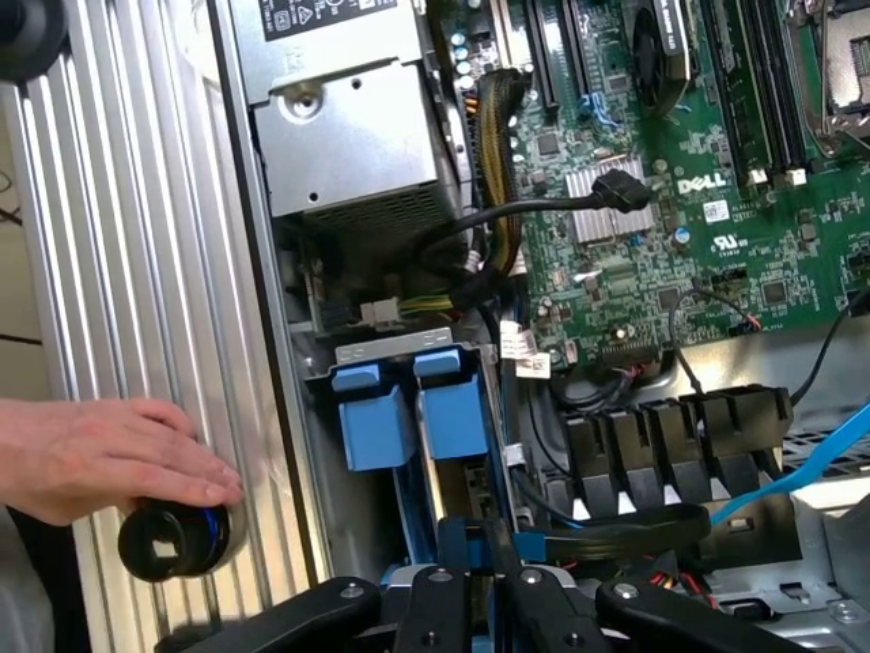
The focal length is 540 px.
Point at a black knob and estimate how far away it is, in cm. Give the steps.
Pixel: (167, 540)
Edge pixels: (118, 537), (226, 548)
Apparent span = sqrt((226 - 118)^2 + (548 - 537)^2) = 109 px
Real span ≈ 6.5 cm
Distance = focal length * real span / apparent span = 540 * 6.5 / 109 = 32.2 cm
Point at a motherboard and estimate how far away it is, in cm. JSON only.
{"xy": [756, 221], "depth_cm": 31.2}
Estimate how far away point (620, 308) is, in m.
0.32
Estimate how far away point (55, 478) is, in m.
0.30
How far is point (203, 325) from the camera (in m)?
0.39
